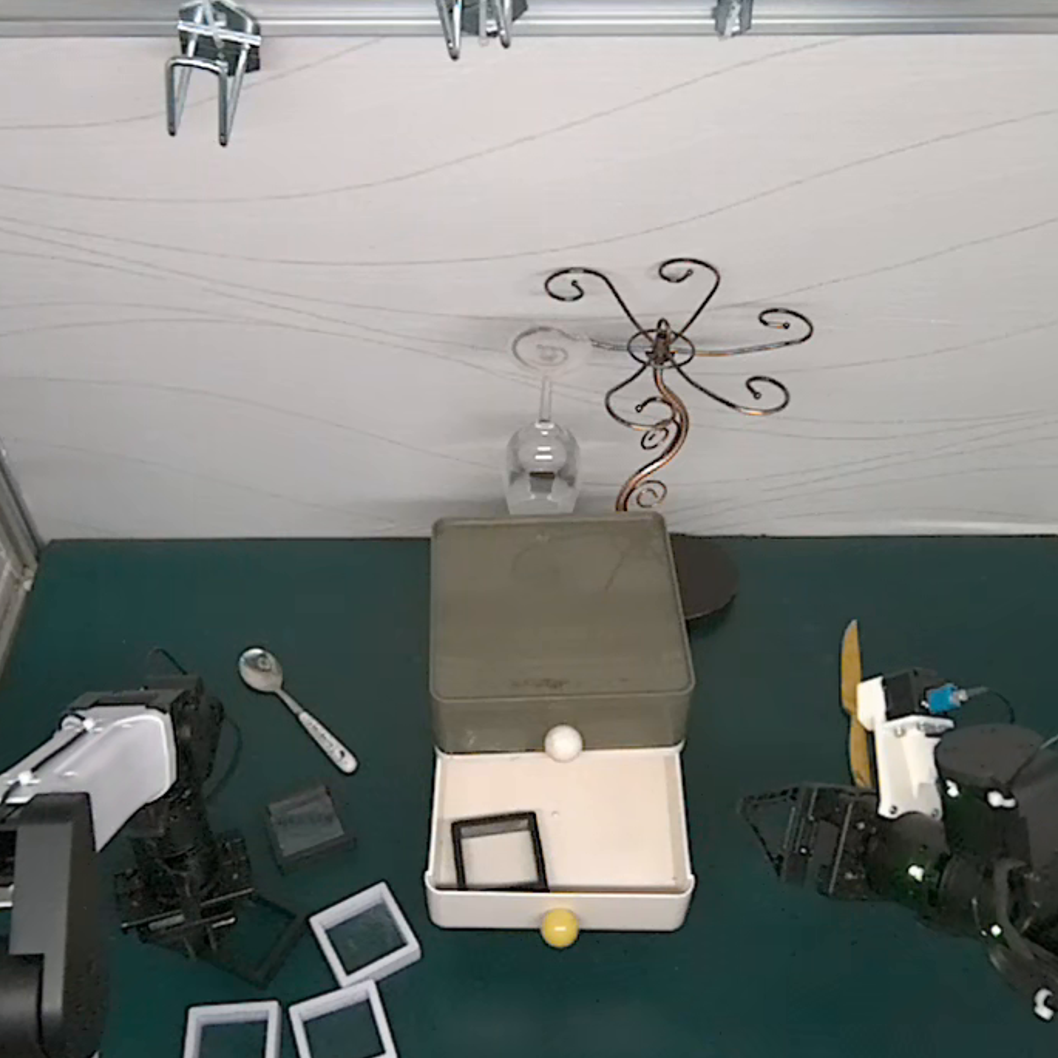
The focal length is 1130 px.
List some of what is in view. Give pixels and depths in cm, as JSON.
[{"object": "three-tier drawer organizer", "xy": [562, 688], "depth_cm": 85.3}, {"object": "clear wine glass", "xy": [541, 457], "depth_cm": 97.1}, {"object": "metal spoon", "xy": [257, 666], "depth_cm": 111.0}, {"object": "ornate metal cup stand", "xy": [646, 399], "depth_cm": 87.2}]
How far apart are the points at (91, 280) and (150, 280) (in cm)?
5.3
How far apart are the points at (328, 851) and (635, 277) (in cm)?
57.9
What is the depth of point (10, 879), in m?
0.55
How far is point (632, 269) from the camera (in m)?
1.02
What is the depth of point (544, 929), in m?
0.84
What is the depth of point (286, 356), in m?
1.08
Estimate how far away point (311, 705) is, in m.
1.09
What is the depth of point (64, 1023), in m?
0.50
